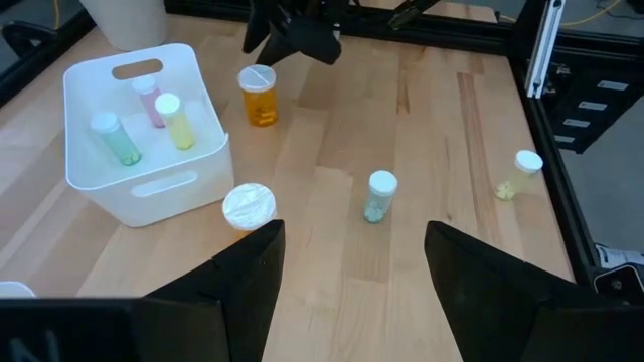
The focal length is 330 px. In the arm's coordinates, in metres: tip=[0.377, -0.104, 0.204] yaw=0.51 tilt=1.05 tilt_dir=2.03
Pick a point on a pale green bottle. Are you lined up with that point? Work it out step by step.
Pale green bottle: pixel (380, 196)
Going straight down, the gripper lands: below the picture
Gap right in the picture ≈ 0.056 m
Gap up in the picture ≈ 0.136 m
Picture right, in the arm's axes = (cos(yaw), sin(yaw)) = (cos(0.51), sin(0.51)) = (0.873, 0.488)
Picture up, in the arm's axes = (-sin(yaw), cos(yaw)) = (-0.488, 0.873)
Move = gap right · picture right + gap up · picture up = 0.056 · (0.873, 0.488) + 0.136 · (-0.488, 0.873) = (-0.017, 0.146) m
Target = tip + move = (0.377, -0.104) + (-0.017, 0.146) = (0.360, 0.042) m
Length of the move = √((-0.017)² + 0.146²) = 0.147 m
Lined up (within 0.02 m)? 0.147 ≥ 0.02, so no
